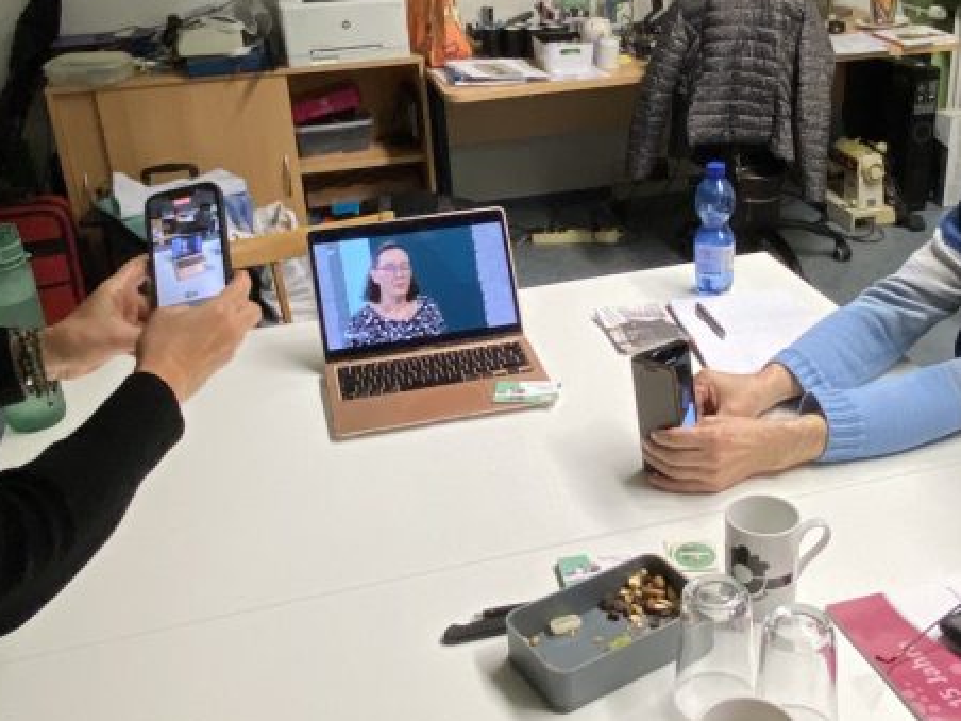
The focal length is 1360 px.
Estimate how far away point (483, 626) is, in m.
1.125
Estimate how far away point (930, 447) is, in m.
1.411
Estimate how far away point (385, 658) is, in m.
1.105
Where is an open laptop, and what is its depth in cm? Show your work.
Position in the image: (417, 320)
Endpoints: (332, 437), (498, 209)
Size in the image = √((498 − 332)² + (437 − 209)²) = 282 px
Actual size ≈ 32.9 cm
Distance from the camera = focal length × actual size ÷ size in the image = 1360 × 32.9 ÷ 282 = 158.7 cm
